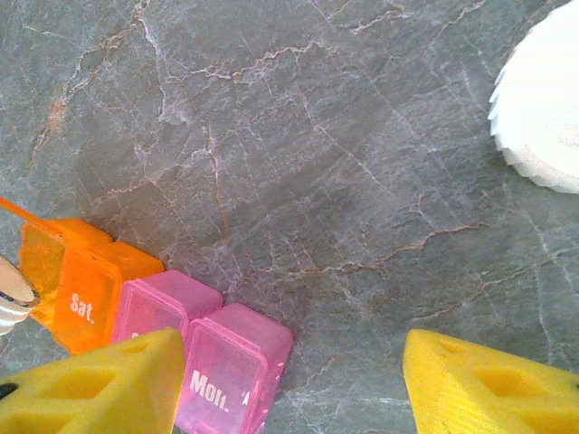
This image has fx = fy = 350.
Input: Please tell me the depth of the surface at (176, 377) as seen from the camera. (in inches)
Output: About 3.5 in.
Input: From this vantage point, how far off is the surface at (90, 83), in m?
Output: About 0.147 m.
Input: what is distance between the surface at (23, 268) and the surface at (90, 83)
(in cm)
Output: About 8.2 cm.
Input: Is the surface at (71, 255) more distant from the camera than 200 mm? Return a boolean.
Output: False
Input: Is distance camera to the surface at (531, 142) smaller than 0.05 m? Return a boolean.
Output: False
